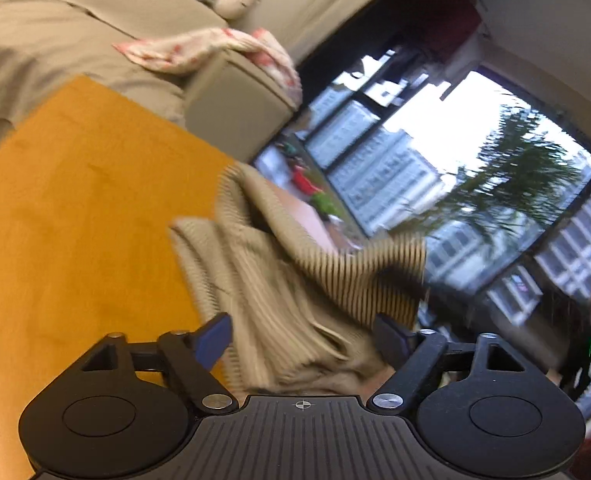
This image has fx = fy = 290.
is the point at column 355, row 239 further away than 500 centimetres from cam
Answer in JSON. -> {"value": false}
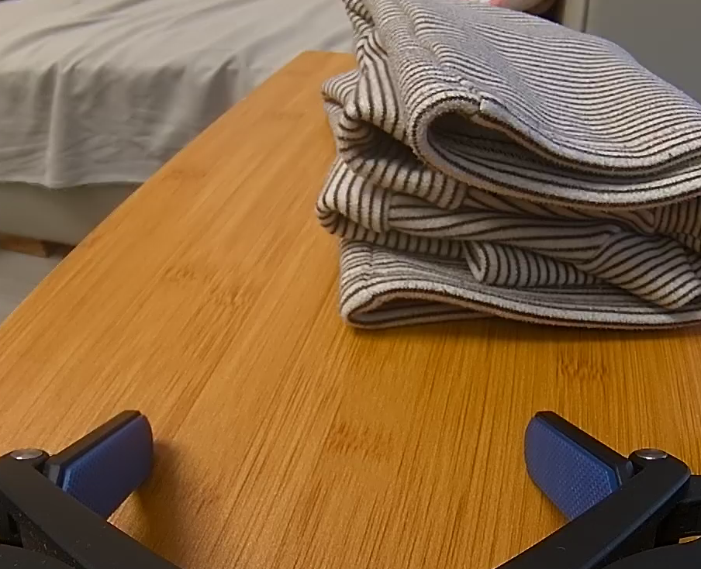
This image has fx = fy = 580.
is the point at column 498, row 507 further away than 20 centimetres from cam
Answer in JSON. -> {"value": false}
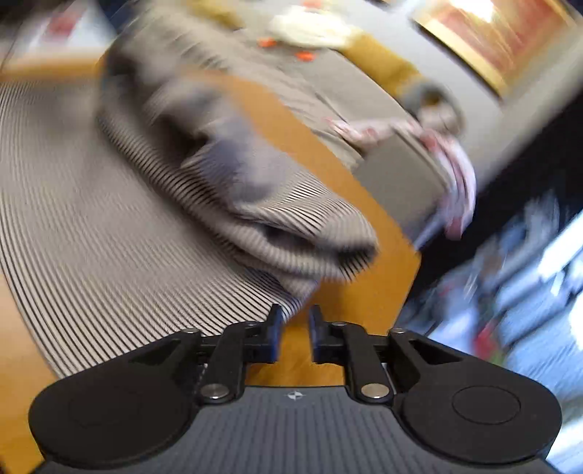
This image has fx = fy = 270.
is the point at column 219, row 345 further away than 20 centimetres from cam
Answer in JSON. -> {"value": false}
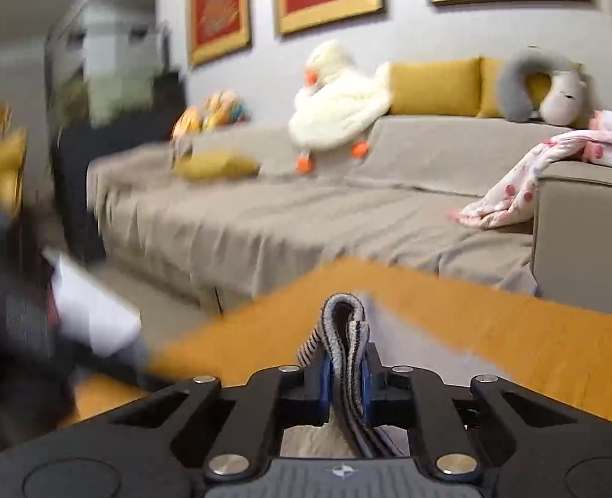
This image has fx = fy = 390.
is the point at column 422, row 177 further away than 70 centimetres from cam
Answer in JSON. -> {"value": true}
